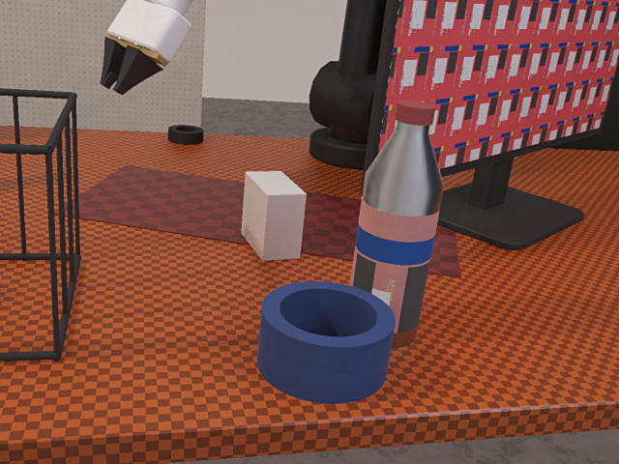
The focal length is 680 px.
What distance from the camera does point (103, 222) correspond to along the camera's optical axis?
2.502ft

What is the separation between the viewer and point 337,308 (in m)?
0.563

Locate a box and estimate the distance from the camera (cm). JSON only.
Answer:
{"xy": [273, 215], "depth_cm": 68.9}

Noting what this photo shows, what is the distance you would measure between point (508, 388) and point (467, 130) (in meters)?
0.344

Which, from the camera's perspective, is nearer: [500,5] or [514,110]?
[500,5]

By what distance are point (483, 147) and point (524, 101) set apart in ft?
0.326

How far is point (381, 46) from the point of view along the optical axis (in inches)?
24.67

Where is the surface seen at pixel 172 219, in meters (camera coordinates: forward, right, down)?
(0.787, -0.158, -0.014)

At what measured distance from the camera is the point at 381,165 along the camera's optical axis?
0.532m

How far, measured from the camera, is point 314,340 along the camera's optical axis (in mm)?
479

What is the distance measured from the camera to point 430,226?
21.32 inches

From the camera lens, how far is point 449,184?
3.415ft

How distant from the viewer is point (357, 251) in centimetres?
56.4

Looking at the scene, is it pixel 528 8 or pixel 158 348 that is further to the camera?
pixel 528 8

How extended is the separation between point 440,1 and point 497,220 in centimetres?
31.8

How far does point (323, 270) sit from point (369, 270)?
0.511 ft

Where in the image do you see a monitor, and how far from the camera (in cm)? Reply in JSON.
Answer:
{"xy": [497, 99], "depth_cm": 80.9}

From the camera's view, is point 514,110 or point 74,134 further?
point 514,110

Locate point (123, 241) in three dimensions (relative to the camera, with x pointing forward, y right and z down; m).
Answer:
(0.721, -0.197, 0.010)
